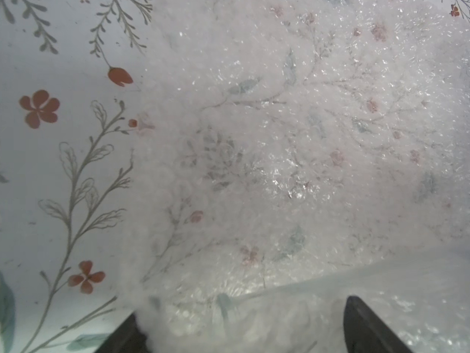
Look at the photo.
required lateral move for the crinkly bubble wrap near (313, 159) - right
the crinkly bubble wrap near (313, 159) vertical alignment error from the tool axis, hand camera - 1.9 centimeters up
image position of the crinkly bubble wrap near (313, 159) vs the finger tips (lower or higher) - higher
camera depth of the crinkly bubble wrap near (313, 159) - 16.4 centimeters
